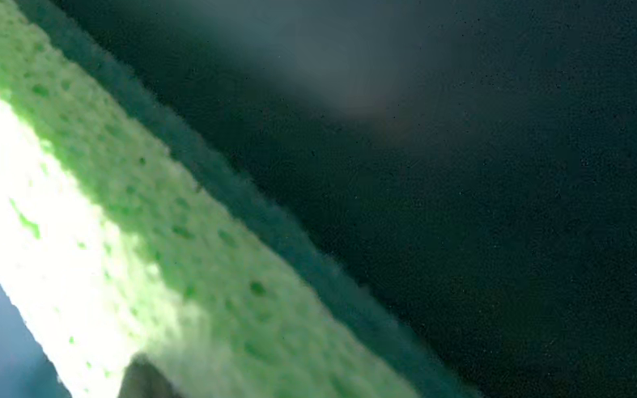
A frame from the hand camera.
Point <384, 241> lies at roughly 77mm from the camera.
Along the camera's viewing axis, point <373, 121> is 69mm out.
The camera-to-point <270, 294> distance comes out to 74mm.
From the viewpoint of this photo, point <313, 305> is 75mm away.
